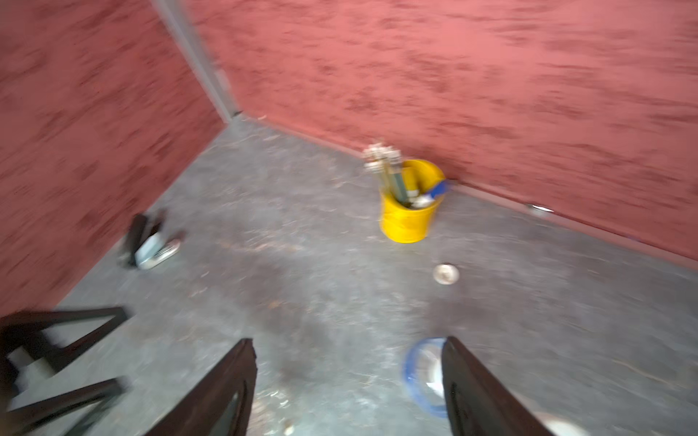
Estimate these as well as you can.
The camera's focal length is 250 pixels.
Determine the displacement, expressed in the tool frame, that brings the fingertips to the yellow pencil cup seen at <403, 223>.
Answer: 9.3 centimeters to the right, 10.4 centimeters down, 28.9 centimeters forward
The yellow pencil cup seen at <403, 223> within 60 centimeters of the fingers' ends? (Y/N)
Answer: Y
